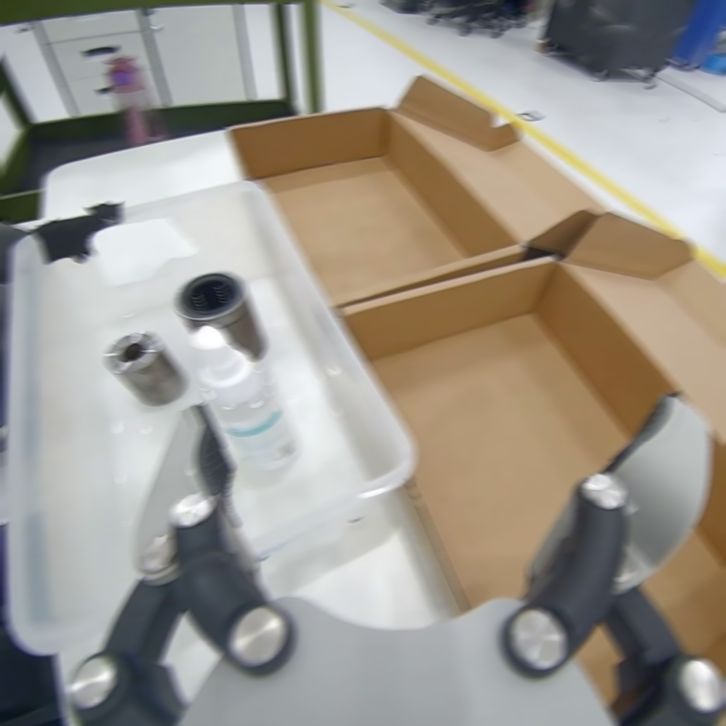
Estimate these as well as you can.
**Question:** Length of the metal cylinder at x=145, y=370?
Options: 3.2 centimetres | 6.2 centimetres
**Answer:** 6.2 centimetres

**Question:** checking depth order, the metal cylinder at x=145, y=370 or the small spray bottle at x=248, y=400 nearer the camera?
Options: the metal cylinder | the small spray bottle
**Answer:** the small spray bottle

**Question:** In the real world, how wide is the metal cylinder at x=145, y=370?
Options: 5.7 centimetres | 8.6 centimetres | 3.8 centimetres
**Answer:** 3.8 centimetres

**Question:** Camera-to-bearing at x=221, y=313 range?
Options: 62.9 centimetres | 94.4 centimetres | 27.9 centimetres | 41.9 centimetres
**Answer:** 27.9 centimetres

